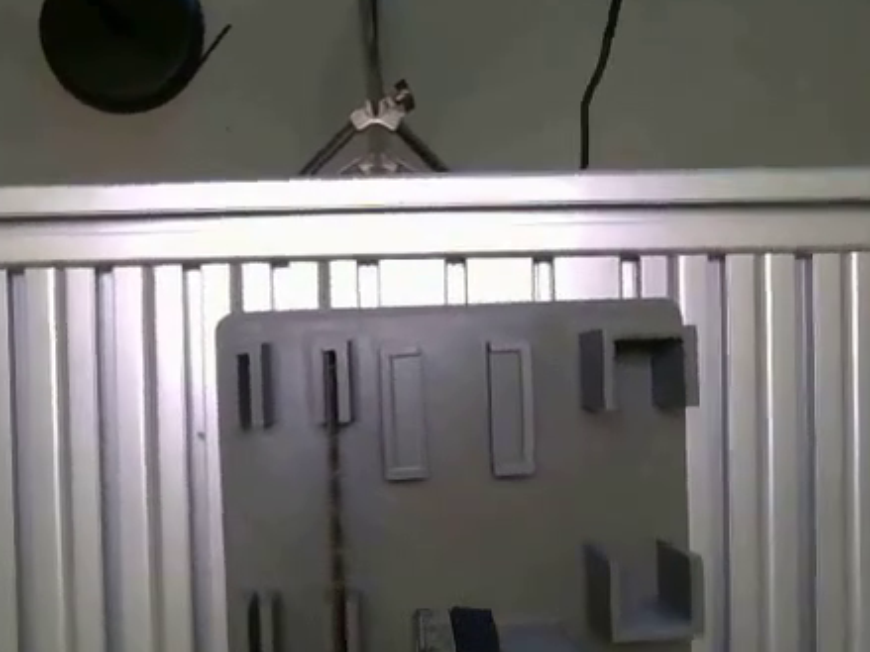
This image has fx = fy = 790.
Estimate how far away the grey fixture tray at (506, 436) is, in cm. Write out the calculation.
Real span ≈ 20.6 cm
Opposite edges: (223, 510), (687, 498)
Span in pixels = √((687 - 223)² + (510 - 498)²) = 464 px
Depth = focal length × real span / span in pixels = 790 × 20.6 / 464 = 35.1 cm
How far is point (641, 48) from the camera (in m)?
1.138
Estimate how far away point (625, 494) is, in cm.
34.7
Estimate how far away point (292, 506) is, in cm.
34.5
